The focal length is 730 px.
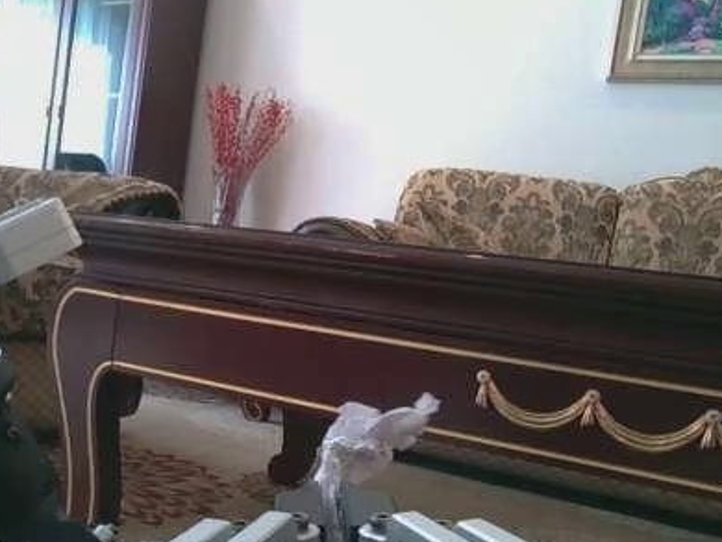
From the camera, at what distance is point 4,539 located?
28.6 cm

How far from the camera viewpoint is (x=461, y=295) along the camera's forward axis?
2.603 ft

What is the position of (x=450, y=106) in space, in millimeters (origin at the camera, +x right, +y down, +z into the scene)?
(350, -650, 3003)

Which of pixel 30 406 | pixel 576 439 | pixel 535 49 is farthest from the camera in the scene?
pixel 535 49

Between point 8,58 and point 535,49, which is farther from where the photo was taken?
point 8,58

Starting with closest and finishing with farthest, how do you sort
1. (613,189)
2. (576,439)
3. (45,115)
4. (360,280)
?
(576,439) < (360,280) < (613,189) < (45,115)

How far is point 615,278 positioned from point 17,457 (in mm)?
580

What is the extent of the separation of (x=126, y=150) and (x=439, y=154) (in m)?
1.299

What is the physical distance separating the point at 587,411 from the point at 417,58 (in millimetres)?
2524

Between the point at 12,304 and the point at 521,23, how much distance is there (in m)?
2.274

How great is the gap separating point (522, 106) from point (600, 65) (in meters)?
0.300

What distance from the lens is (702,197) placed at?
241.6cm

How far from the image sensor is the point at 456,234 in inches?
84.87

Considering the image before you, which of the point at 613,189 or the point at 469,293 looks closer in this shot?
the point at 469,293

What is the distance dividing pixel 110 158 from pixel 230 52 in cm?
74.6

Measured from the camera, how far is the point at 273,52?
3.303 meters

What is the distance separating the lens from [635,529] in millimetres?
1681

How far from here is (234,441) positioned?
194.5 cm

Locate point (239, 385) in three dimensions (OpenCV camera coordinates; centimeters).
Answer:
(-15.3, 14.5, 89.5)

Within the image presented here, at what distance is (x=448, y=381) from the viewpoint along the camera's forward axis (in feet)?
2.638

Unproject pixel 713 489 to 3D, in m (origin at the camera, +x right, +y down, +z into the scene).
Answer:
(0.338, 0.211, 0.710)

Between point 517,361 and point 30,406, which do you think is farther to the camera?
point 30,406

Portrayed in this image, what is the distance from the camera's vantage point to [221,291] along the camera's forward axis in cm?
90.4
